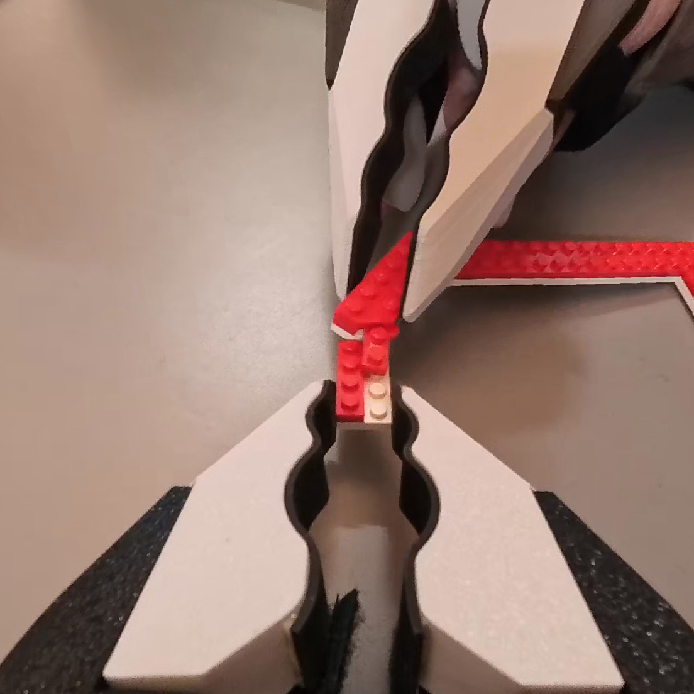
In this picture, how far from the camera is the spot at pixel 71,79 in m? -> 0.260 meters
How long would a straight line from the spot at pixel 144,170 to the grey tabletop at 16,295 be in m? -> 0.076 meters
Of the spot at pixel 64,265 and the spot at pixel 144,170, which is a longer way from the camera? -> the spot at pixel 144,170
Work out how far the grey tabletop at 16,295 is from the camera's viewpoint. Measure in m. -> 0.188 meters
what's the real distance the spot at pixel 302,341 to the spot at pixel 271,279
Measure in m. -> 0.031 meters
